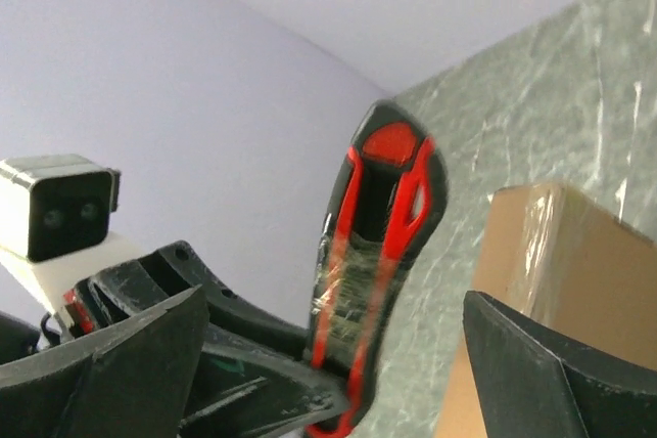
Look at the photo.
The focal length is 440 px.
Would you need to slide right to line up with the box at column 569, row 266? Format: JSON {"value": true}
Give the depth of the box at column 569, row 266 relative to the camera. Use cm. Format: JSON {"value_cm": 29}
